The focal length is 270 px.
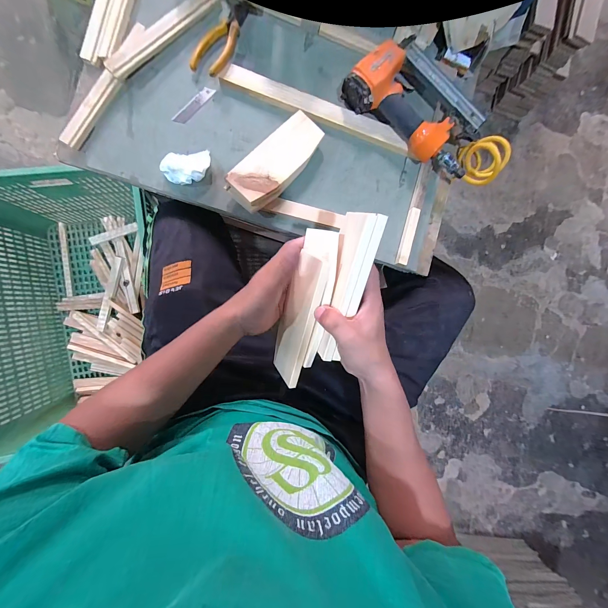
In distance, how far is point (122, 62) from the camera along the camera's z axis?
424 mm

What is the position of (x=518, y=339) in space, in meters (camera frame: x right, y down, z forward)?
(0.865, 0.142, 1.080)

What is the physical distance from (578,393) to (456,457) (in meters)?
0.590

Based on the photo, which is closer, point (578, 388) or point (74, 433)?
point (74, 433)

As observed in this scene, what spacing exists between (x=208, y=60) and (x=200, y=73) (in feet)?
0.082

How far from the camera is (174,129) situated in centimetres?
44.9

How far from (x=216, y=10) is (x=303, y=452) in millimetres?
690

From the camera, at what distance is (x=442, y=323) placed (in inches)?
18.98

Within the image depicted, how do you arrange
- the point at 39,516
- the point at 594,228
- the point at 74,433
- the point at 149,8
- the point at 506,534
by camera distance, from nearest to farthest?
the point at 39,516
the point at 74,433
the point at 149,8
the point at 506,534
the point at 594,228

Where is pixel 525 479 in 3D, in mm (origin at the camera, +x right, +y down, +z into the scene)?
(884, 700, 1069)

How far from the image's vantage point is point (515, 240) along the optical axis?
3.622 feet

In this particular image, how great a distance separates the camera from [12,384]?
0.667 m

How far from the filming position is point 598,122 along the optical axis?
1183 millimetres

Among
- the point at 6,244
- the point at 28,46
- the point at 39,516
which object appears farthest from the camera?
the point at 28,46

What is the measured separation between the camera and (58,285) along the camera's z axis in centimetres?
84.0

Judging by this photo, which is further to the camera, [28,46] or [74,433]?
[28,46]

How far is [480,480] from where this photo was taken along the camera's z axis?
1052 mm

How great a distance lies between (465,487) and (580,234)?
3.816ft

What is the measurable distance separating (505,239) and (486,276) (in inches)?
7.29

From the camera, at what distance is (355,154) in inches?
19.51

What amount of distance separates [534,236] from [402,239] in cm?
100.7

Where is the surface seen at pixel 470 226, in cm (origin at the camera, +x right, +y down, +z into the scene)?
(66.9, -31.1, 107.7)

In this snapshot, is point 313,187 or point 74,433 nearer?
point 74,433
